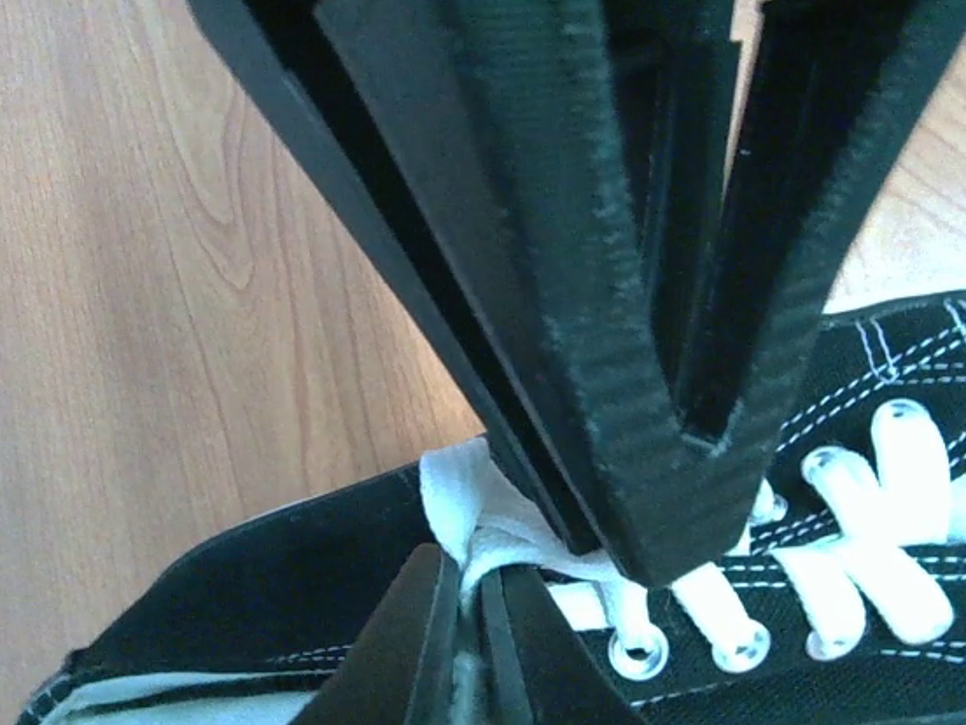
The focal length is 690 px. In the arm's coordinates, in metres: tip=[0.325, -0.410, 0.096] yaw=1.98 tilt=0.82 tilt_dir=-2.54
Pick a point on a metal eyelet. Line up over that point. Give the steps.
Metal eyelet: pixel (637, 668)
Spot straight below the gripper: (471, 590)
Error right in the picture ≈ 0.023 m
Error up in the picture ≈ -0.011 m
Picture right, in the arm's axes = (cos(yaw), sin(yaw)) = (cos(1.98), sin(1.98)) = (-0.398, 0.917)
Picture up, in the arm's axes = (-sin(yaw), cos(yaw)) = (-0.917, -0.398)
Move = error right × picture right + error up × picture up = 0.023 × (-0.398, 0.917) + (-0.011) × (-0.917, -0.398) = (0.001, 0.025) m
New position = tip + move = (0.325, -0.410) + (0.001, 0.025) = (0.326, -0.385) m
Length of the move = √(0.001² + 0.025²) = 0.025 m
Already lined up (within 0.02 m)? 0.025 ≥ 0.02, so no
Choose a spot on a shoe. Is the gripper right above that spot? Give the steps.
Shoe: pixel (867, 610)
Spot straight below the gripper: (471, 590)
Error right in the picture ≈ 0.061 m
Error up in the picture ≈ -0.002 m
Picture right, in the arm's axes = (cos(yaw), sin(yaw)) = (cos(1.98), sin(1.98)) = (-0.398, 0.917)
Picture up, in the arm's axes = (-sin(yaw), cos(yaw)) = (-0.917, -0.398)
Move = error right × picture right + error up × picture up = 0.061 × (-0.398, 0.917) + (-0.002) × (-0.917, -0.398) = (-0.022, 0.057) m
New position = tip + move = (0.325, -0.410) + (-0.022, 0.057) = (0.303, -0.353) m
Length of the move = √((-0.022)² + 0.057²) = 0.061 m
Lined up (within 0.02 m)? 0.061 ≥ 0.02, so no
